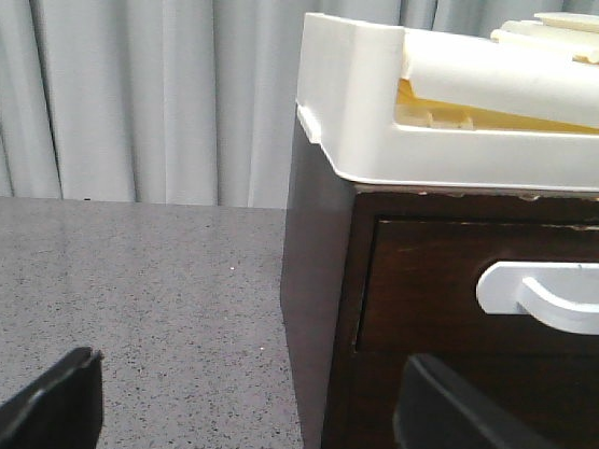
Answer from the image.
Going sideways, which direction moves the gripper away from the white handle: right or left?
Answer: Left.
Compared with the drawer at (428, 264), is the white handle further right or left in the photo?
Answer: Right.
